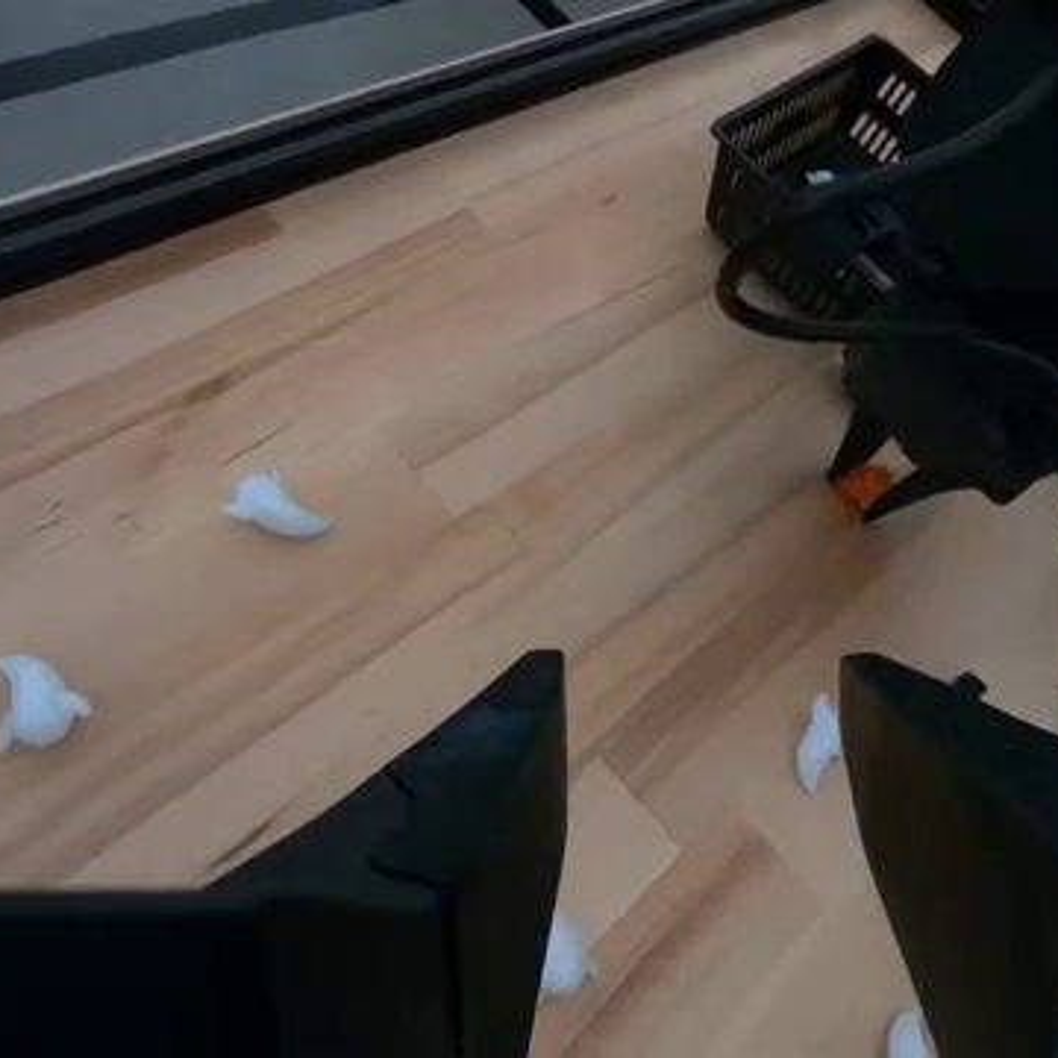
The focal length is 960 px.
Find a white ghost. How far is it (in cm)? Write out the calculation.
Pixel: (45, 706)
Endpoints: (42, 662), (42, 745)
Size in pixels = 745 − 662 = 83 px
True size ≈ 2.3 cm
Distance from the camera = focal length × true size / size in pixels = 960 × 2.3 / 83 = 26.6 cm
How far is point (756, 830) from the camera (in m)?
0.326
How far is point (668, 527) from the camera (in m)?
0.372
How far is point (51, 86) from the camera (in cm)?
144.0
